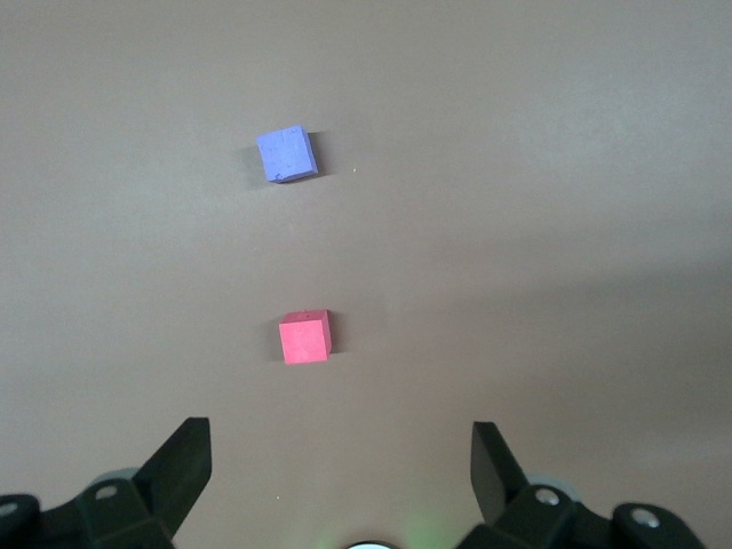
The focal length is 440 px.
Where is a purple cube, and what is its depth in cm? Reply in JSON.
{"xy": [286, 153], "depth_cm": 57.2}
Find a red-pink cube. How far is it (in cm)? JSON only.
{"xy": [305, 339], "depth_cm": 61.3}
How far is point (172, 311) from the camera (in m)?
0.671
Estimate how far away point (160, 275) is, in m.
0.662
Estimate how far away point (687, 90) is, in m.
0.604
